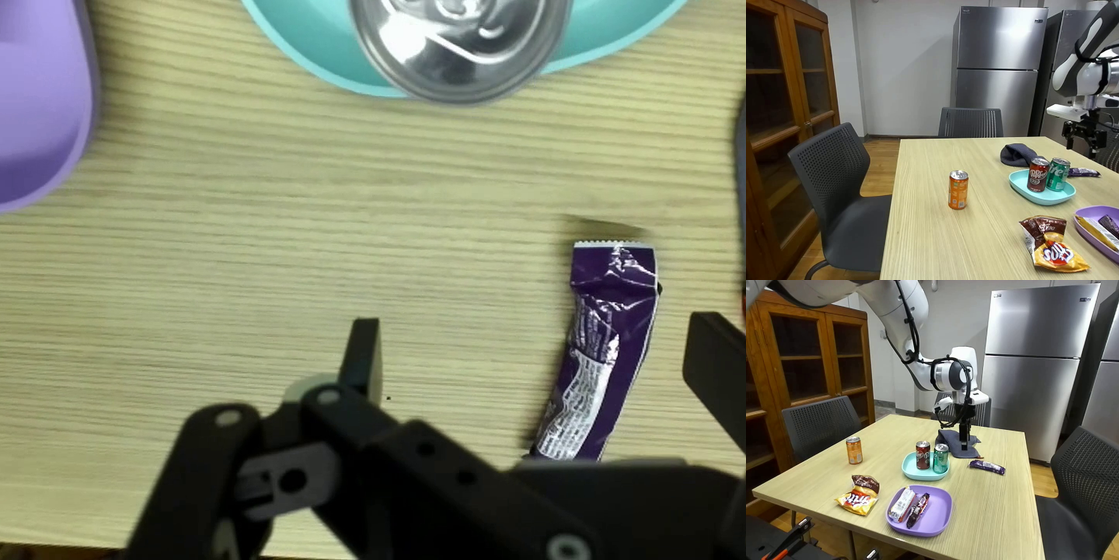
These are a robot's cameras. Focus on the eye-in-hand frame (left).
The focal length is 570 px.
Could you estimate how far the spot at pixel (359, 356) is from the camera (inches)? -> 5.3in.
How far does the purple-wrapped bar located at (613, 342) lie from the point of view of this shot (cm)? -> 25.9cm.
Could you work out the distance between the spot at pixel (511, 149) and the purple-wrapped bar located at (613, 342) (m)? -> 0.103m.
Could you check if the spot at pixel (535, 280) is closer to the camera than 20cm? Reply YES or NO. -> NO.
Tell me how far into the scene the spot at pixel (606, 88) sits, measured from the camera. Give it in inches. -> 9.3in.
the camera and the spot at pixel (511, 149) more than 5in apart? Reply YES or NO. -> YES.
